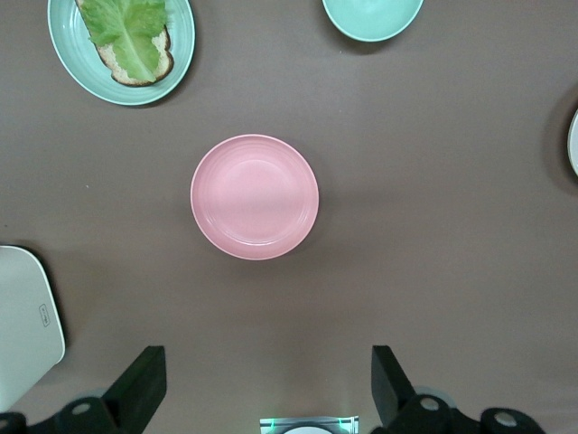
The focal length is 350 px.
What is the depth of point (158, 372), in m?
0.144
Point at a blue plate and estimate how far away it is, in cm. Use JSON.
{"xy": [366, 20], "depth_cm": 48.2}
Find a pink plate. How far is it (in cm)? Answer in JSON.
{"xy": [254, 187], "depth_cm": 55.6}
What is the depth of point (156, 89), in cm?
50.9
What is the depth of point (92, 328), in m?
0.627
